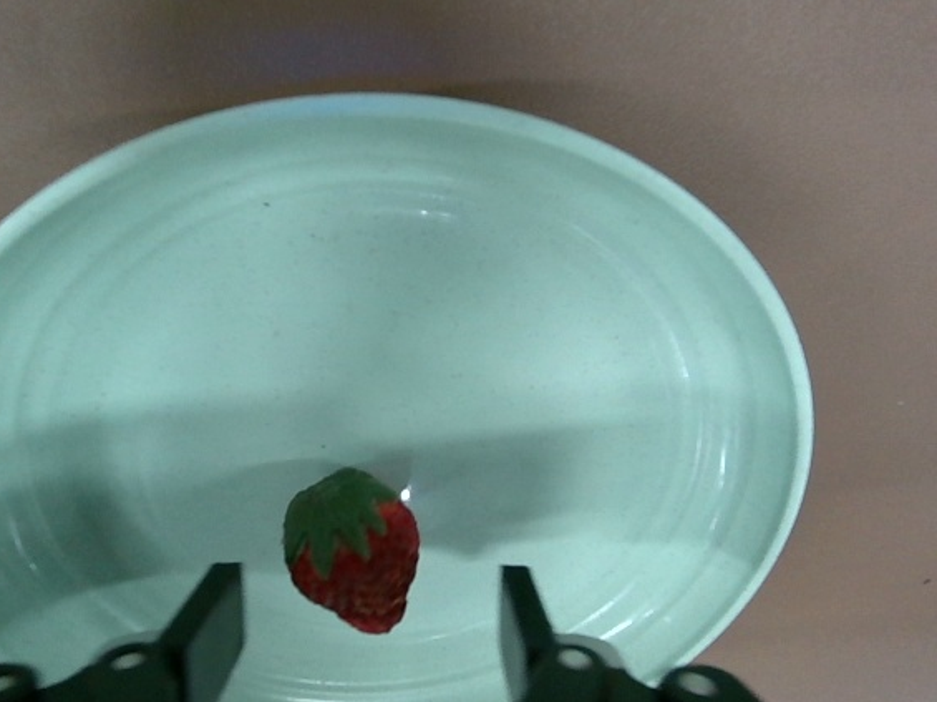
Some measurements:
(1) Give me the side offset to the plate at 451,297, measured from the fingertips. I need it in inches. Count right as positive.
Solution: 0.8
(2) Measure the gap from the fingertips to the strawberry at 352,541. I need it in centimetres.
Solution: 2.5
